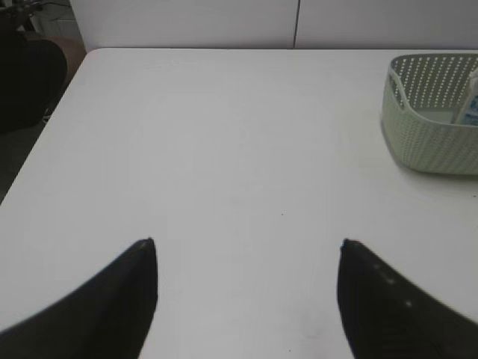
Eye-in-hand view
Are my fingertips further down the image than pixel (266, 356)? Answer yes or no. No.
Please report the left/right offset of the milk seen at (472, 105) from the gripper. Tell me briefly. Just about 273 mm to the right.
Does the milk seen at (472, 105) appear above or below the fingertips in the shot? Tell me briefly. The milk seen at (472, 105) appears above the fingertips in the shot.
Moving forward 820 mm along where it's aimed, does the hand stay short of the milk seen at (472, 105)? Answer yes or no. no
